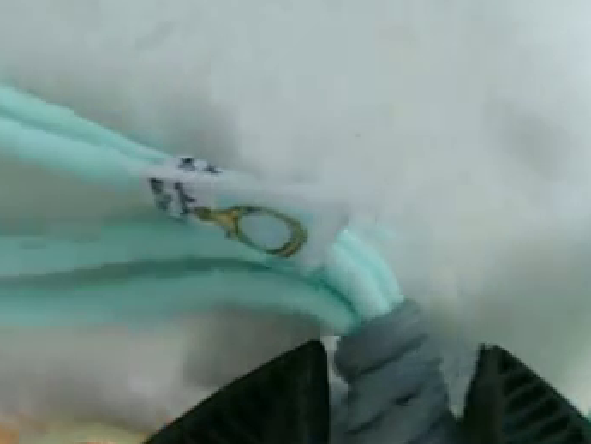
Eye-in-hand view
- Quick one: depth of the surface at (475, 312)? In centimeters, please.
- 15.7 centimeters
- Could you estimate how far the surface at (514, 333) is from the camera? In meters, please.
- 0.158 meters
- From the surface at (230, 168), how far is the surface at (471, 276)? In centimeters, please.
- 5.3 centimeters
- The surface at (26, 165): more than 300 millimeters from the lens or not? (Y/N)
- N
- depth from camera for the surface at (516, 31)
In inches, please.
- 5.7 inches
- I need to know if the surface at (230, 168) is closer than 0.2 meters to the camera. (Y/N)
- Y
